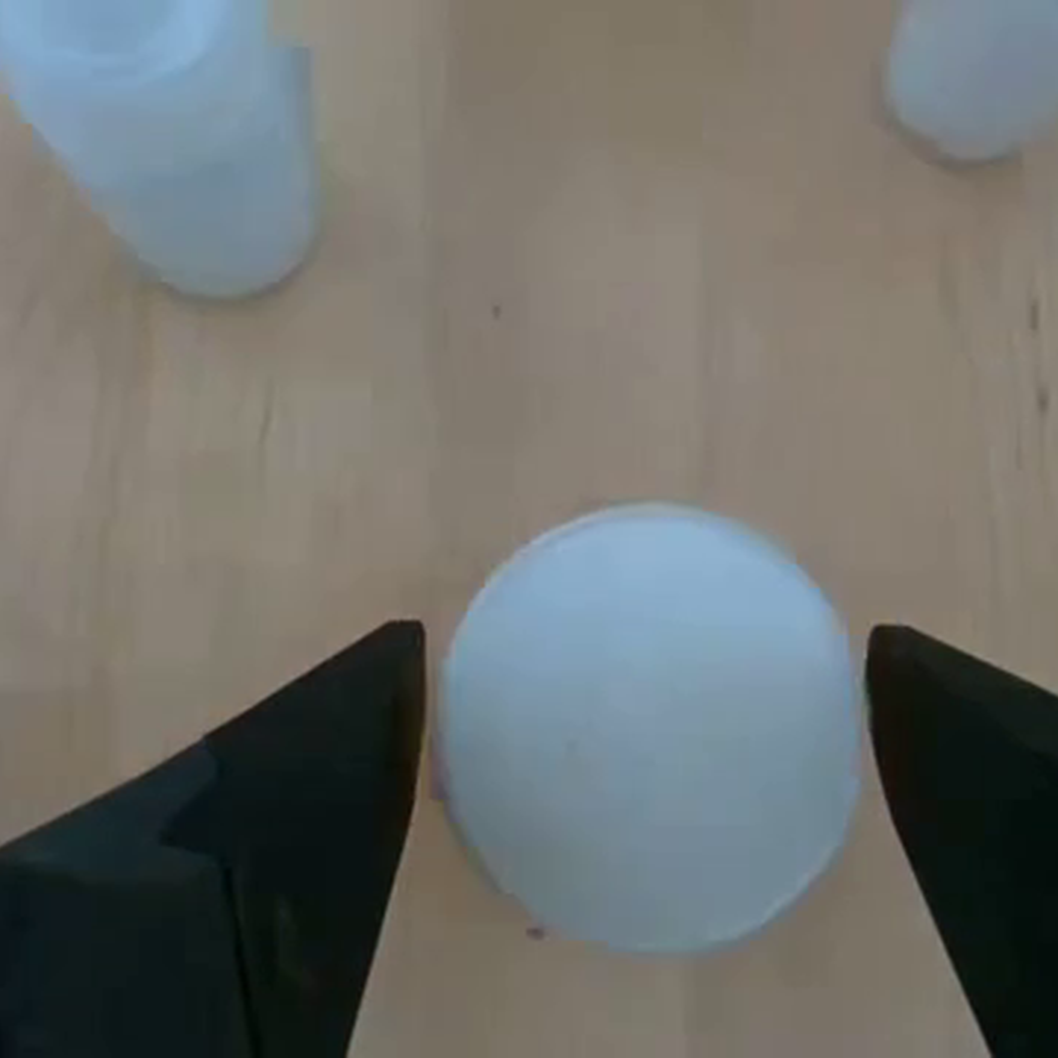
Is the round white cap located at (650, 709) too wide to fit between gripper fingers opened all the way to 0.02 metres? Reply YES or NO. YES
Which horizontal direction does the white bottle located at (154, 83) take toward the round white cap located at (650, 709) in this image, right or left? Right
To head to the white bottle, should the round white cap located at (650, 709) move down or up in the image? Up
